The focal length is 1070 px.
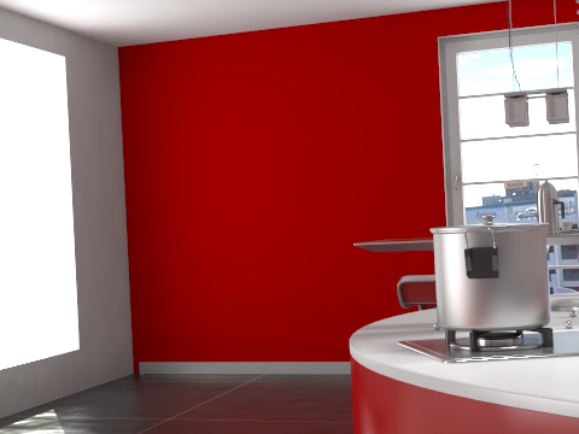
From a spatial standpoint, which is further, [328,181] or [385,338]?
[328,181]

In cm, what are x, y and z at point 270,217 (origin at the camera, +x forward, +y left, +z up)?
(809, 14, -1)

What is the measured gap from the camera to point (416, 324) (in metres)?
2.26

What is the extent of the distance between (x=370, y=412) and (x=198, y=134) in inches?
261

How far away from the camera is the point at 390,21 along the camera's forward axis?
784 cm

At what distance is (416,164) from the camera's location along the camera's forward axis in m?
7.79

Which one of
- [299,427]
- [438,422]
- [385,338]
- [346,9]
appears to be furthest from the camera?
[346,9]

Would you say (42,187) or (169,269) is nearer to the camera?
(42,187)

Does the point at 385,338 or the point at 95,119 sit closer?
the point at 385,338

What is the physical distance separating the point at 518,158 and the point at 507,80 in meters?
0.56

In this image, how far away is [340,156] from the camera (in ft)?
26.0

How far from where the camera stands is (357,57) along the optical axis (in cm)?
790

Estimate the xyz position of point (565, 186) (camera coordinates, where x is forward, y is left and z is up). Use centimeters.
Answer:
(763, -190, 21)

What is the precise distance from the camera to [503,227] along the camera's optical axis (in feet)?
5.58

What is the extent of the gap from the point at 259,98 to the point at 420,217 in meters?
1.50

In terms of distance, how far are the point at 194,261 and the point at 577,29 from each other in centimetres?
323

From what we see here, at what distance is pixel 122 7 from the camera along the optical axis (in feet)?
23.0

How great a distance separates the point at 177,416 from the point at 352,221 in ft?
7.39

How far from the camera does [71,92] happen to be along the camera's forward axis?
301 inches

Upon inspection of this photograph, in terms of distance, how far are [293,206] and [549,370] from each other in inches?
257

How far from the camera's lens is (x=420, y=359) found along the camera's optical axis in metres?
1.69

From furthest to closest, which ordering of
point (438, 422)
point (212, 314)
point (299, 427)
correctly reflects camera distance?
point (212, 314), point (299, 427), point (438, 422)

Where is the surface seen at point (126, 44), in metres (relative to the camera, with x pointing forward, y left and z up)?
(8.33, 1.28, 1.36)
